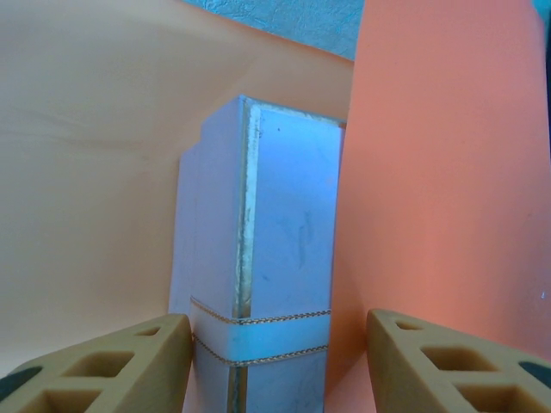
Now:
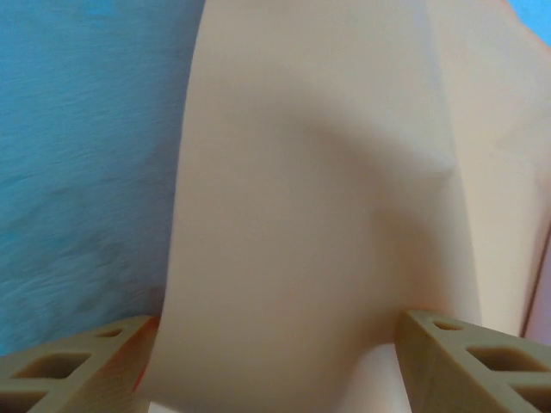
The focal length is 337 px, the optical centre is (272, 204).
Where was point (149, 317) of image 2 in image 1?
on the gripper
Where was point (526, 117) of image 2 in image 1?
[50, 62]
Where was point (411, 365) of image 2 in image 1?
on the gripper
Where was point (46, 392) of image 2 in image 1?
on the gripper
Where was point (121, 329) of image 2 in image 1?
on the gripper
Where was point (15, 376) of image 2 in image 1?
on the gripper
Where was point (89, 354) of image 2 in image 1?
on the gripper
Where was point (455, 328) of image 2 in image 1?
on the gripper
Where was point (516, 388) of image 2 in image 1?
on the gripper
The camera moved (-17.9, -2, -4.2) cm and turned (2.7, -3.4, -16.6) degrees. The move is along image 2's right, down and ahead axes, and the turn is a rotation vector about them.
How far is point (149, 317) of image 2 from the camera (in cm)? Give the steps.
Same point in image 1: it moves with the camera, so can't triangulate
Estimated depth ≈ 8.9 cm
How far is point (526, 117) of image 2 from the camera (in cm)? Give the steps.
Same point in image 1: (50, 62)
Lens distortion: small
Corrected for the turn = (50, 62) rotated by (-2.7, 3.4, 16.6) degrees = (126, 33)
Shift in x = 126 - 526 = -400 px
Pixels from centre = 126 - 272 = -146 px
Depth = (focal length * move right - pixels from centre * move ahead) / shift = (337 * (-17.9) - (-146) * (-4.2)) / (-400) = (-6032.3 - 613.2) / (-400) = -6645.5 / (-400) = 16.6 cm
